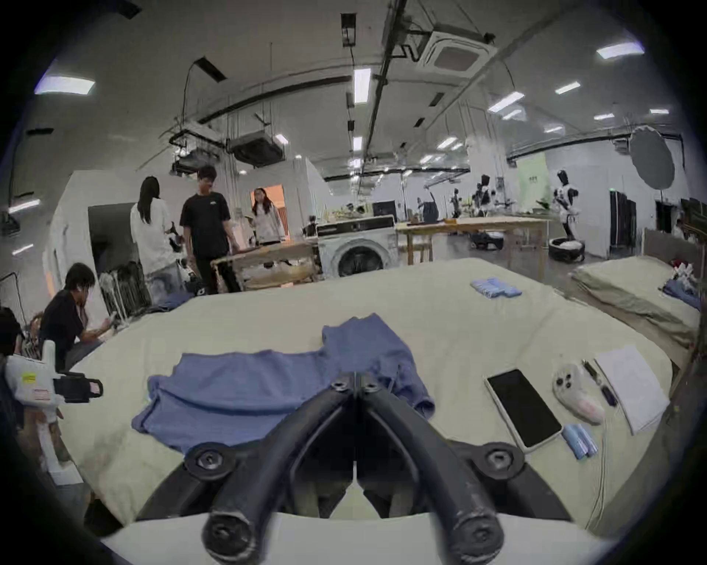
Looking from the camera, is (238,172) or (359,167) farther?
(359,167)

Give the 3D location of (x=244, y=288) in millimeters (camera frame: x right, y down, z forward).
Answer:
(-1080, 54, 1904)

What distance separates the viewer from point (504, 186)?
4.993 m

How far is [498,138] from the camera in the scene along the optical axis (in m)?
4.585

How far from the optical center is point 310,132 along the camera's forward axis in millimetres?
6983

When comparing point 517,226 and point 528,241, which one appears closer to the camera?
point 517,226

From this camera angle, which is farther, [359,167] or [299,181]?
[359,167]

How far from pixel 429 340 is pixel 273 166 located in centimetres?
705.9

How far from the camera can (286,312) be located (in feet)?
2.422

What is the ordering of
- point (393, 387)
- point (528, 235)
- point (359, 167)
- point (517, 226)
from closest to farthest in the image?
1. point (393, 387)
2. point (517, 226)
3. point (528, 235)
4. point (359, 167)

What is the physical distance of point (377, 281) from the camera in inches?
36.68

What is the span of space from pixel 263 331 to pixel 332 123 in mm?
9083

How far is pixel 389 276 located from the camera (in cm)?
98.2

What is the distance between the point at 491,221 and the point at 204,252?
267.5cm

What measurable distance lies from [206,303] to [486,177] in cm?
485.2

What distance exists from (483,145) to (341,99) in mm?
5030

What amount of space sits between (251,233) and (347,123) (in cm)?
578.6

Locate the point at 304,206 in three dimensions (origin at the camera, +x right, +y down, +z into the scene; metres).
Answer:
(-1.536, -2.376, 6.171)

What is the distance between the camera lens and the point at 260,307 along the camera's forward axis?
0.821 m

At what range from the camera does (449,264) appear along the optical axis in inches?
40.35

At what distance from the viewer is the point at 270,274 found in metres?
2.113

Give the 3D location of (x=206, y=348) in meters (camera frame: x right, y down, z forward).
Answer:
(-0.453, 0.202, 0.521)

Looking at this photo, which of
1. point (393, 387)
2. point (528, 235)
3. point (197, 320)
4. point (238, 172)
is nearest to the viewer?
point (393, 387)
